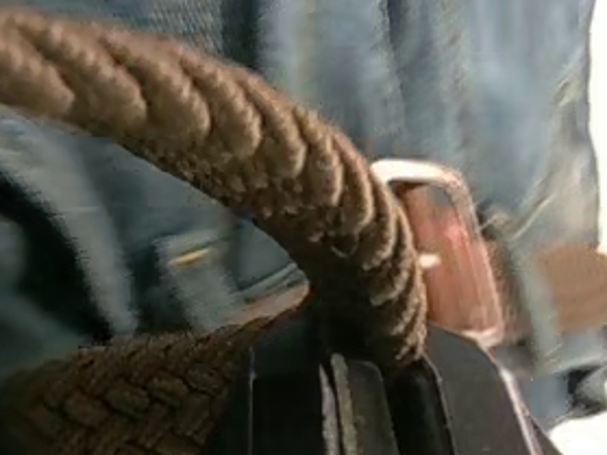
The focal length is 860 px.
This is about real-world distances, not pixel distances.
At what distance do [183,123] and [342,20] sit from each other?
124 millimetres

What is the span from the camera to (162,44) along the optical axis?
6.3 cm

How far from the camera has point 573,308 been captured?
11.45 inches

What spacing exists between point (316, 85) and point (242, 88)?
0.365 ft

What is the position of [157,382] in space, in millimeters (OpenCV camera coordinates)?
(-18, 19, 103)

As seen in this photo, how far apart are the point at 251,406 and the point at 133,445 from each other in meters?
0.040

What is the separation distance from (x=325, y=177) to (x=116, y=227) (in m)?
0.068

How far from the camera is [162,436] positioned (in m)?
0.103

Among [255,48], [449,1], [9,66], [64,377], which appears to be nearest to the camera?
[9,66]

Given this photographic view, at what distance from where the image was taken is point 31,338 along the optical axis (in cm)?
12.1

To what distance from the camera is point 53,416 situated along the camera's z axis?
0.365 feet

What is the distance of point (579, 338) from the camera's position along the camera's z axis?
0.300 metres

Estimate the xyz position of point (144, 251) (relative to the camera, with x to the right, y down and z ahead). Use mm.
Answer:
(-25, 4, 133)

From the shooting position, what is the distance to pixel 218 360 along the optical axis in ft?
0.323

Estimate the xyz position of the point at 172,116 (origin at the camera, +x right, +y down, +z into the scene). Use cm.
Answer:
(-0.9, -0.8, 6.2)

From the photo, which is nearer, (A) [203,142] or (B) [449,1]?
(A) [203,142]

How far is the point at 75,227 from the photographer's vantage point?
0.385ft

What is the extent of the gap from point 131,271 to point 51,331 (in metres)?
0.016

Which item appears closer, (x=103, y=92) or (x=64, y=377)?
(x=103, y=92)

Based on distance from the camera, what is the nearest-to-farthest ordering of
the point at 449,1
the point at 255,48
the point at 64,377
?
1. the point at 64,377
2. the point at 255,48
3. the point at 449,1

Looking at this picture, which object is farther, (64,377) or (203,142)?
(64,377)

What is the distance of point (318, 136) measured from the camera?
0.066 meters

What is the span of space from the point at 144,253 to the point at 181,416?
39 millimetres
